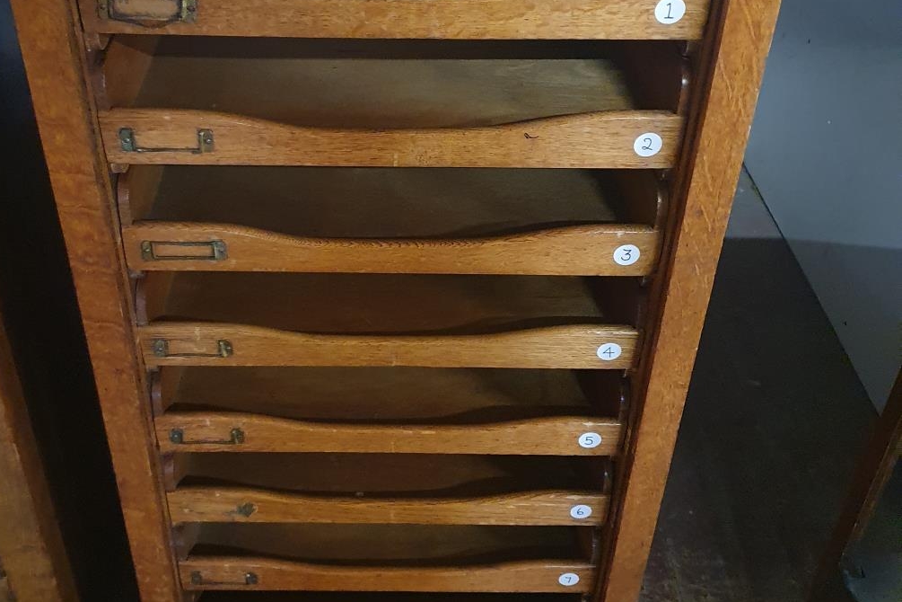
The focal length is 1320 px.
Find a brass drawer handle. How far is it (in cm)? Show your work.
Pixel: (147, 8)
Edges: (96, 6), (197, 9)
Size in pixels = sqrt((197 - 96)^2 + (9 - 6)^2) = 101 px
Actual size ≈ 6.1 cm
Distance = focal length * actual size / size in pixels = 1320 * 6.1 / 101 = 79.7 cm
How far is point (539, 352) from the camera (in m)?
0.96
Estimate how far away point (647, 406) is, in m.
0.97
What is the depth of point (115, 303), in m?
0.93
